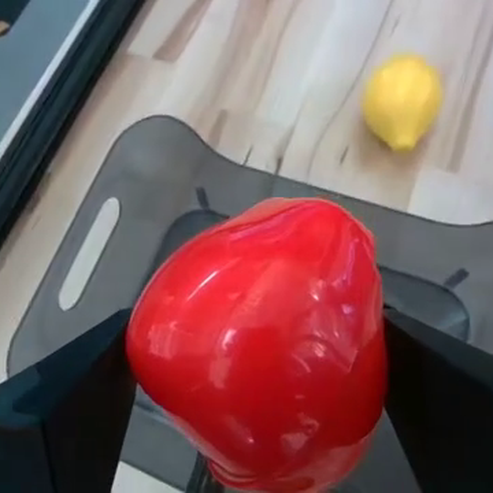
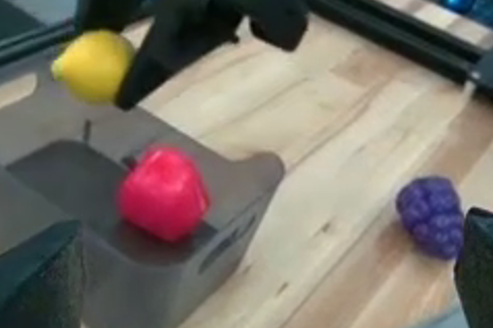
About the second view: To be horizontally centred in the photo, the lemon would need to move right.
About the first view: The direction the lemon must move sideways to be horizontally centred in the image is left.
